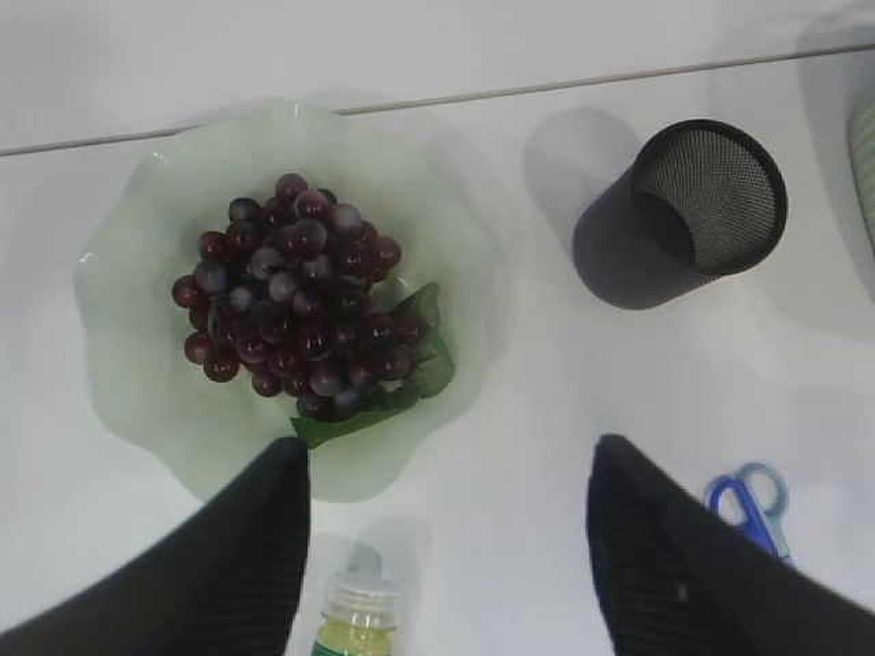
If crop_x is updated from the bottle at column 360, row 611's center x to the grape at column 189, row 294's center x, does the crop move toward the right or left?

left

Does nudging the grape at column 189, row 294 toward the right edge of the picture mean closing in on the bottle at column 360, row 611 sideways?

yes

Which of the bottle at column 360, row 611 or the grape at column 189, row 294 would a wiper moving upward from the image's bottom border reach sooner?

the bottle

